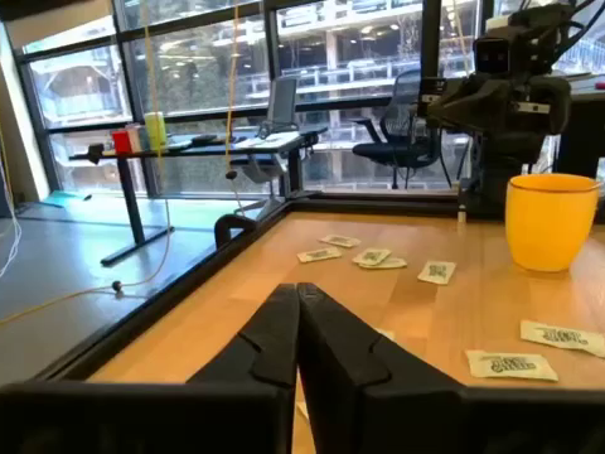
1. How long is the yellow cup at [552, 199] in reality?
12 centimetres
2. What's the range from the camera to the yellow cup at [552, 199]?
45 centimetres
